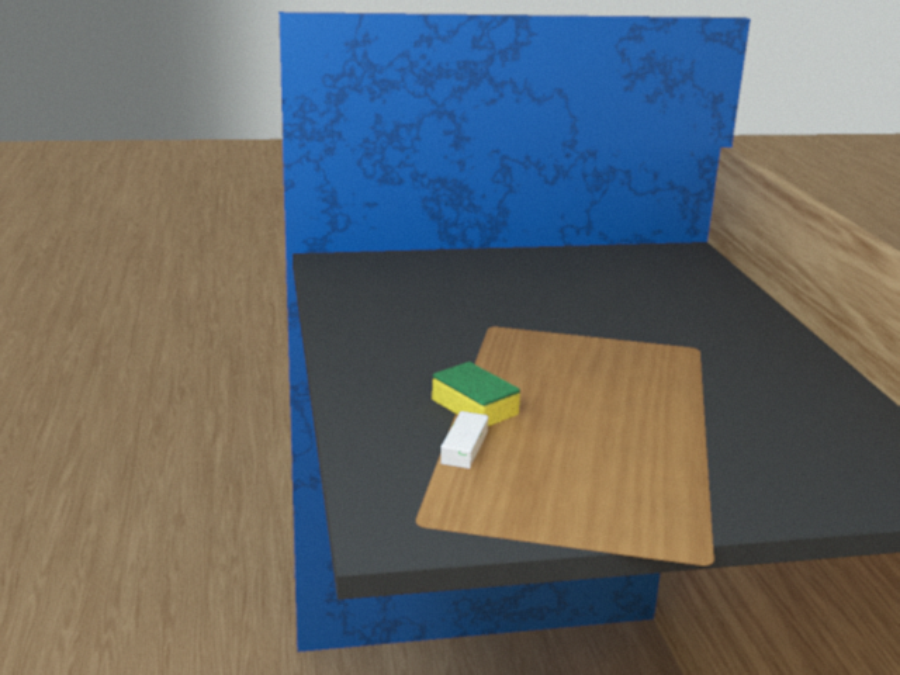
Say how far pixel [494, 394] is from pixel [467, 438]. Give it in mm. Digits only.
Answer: 86
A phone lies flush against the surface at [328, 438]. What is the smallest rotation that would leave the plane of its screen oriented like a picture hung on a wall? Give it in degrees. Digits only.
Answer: 90
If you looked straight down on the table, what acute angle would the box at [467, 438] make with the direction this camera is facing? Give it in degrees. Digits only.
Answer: 14
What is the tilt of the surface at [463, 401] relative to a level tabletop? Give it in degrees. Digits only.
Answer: 88
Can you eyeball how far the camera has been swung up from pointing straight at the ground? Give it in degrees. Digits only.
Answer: 66
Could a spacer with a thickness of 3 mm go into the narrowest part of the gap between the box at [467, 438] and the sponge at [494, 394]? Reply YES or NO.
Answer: YES
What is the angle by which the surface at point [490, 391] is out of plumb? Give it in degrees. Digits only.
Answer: 89
